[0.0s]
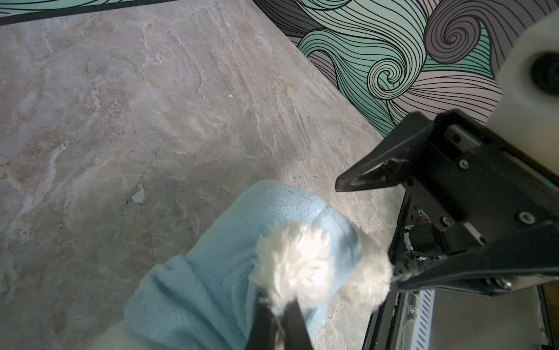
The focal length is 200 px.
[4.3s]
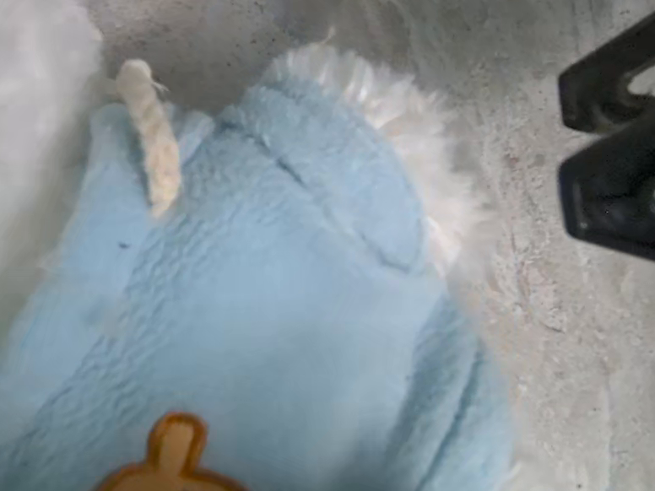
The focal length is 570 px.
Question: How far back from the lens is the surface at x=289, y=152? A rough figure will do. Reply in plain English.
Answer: Depth: 10cm.

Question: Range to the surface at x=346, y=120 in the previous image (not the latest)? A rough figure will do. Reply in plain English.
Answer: That's 54cm.

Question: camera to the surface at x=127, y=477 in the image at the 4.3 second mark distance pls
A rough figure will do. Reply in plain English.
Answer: It's 10cm away.

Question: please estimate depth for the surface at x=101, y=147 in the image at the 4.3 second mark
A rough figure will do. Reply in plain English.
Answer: That's 10cm.

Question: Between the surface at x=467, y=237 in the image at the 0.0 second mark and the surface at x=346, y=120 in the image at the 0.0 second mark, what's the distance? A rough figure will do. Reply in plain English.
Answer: Roughly 45cm in a straight line.

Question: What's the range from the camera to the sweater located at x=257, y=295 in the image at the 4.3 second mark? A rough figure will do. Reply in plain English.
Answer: It's 10cm away.

